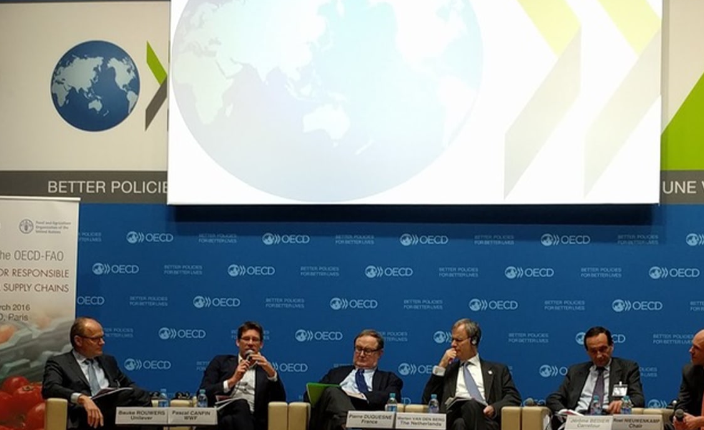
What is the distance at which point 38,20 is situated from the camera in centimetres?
963

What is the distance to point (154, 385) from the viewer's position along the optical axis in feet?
29.9

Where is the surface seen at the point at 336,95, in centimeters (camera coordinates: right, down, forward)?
(-11, -87, 900)

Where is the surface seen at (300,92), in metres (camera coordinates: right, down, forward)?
(-0.38, -0.89, 9.04)

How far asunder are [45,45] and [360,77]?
250 cm

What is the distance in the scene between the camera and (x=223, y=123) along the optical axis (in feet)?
29.9

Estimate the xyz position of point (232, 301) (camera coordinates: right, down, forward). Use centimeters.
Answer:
(-88, 64, 911)

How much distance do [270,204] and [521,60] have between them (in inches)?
82.3

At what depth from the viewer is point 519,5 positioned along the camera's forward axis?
8900 mm

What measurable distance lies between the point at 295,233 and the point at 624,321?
2.46 m

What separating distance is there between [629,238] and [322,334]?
232 centimetres

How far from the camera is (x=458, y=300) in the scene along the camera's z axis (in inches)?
350

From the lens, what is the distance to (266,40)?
9128 millimetres

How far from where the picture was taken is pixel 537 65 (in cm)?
884

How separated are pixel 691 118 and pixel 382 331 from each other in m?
2.69

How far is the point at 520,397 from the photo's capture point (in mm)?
8700

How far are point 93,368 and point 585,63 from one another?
4014 millimetres

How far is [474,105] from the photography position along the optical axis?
8885mm
